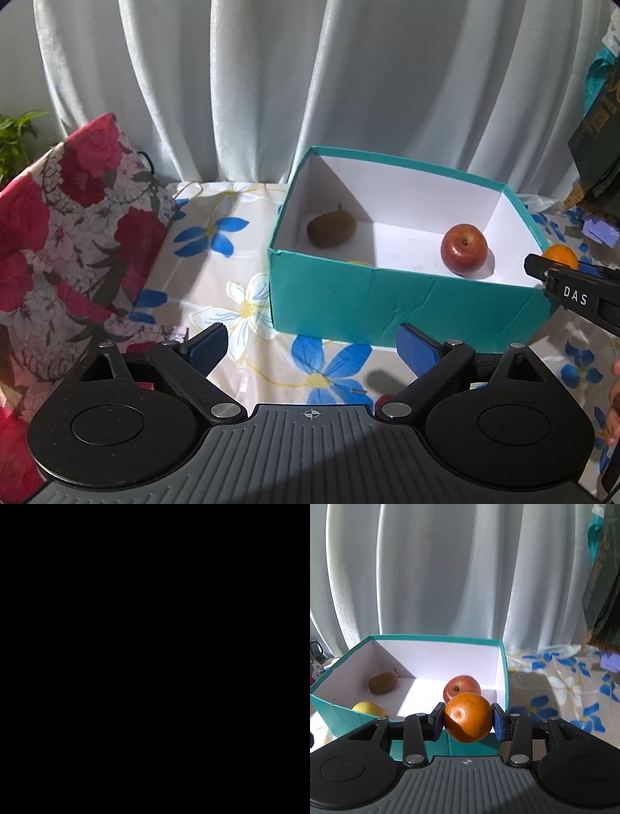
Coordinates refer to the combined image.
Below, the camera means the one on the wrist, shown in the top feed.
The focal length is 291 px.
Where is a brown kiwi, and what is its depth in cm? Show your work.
Pixel: (332, 230)
Endpoints: (308, 241), (354, 216)
Size in pixels = sqrt((354 - 308)^2 + (241 - 216)^2) = 52 px
Real size ≈ 6.8 cm
Depth = focal length * real size / size in pixels = 291 * 6.8 / 52 = 38.1 cm
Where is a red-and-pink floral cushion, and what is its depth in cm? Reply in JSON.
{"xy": [66, 241], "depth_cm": 22.4}
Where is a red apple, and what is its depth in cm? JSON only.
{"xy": [464, 248], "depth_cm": 32.3}
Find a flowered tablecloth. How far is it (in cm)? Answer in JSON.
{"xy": [240, 248], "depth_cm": 36.5}
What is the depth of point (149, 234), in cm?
33.6
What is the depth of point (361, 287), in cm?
21.6
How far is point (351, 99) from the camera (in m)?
0.391
